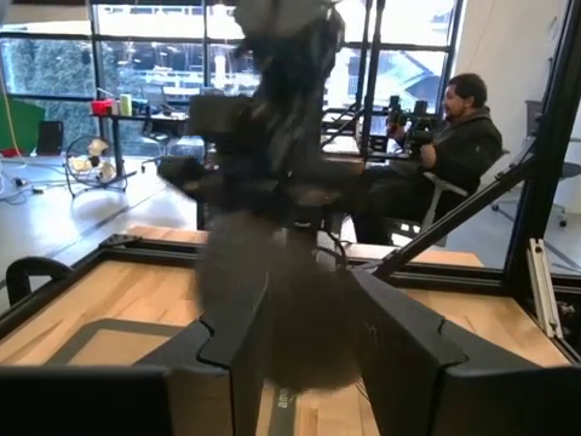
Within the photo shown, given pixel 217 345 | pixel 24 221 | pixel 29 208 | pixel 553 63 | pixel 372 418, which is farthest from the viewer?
pixel 29 208

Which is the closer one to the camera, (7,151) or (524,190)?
(524,190)

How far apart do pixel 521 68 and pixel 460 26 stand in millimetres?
685

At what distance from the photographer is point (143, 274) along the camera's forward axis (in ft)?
2.227

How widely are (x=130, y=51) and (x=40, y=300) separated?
4.353 metres

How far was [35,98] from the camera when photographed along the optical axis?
433.5 centimetres

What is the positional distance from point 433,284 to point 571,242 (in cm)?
326.8

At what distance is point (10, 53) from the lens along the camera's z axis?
422.1 cm

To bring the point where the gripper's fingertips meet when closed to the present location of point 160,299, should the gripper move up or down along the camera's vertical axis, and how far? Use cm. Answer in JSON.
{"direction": "down", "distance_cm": 10.8}

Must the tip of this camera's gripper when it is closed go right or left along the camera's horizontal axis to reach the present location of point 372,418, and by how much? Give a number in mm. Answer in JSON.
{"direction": "right", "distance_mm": 79}

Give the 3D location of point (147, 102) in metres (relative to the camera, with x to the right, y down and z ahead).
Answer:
(-1.591, -1.279, 4.276)

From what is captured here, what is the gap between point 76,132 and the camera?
4.397m

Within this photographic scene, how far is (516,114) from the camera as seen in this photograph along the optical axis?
3778mm

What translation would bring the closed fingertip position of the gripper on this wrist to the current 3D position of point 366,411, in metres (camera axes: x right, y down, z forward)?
(0.074, 0.185, 0.307)

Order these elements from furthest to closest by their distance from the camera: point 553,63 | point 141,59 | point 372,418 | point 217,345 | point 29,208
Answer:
point 141,59 → point 29,208 → point 553,63 → point 372,418 → point 217,345

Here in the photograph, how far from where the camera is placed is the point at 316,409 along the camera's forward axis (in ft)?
1.358

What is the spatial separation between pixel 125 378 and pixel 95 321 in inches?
22.83

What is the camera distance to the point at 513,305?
2.122 feet

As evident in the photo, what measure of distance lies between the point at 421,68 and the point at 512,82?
2.735ft

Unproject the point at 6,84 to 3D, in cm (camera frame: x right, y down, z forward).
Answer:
(-322.8, -152.1, 429.5)

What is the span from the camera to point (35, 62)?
4.241 metres

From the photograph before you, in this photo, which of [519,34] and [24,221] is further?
[519,34]

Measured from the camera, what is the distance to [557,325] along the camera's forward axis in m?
0.582

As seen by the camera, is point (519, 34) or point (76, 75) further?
point (76, 75)

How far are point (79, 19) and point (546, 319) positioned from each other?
16.381 feet

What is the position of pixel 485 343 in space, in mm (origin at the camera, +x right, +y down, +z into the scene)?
(33, 21, 67)

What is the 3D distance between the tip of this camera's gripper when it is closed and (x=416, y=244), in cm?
58.7
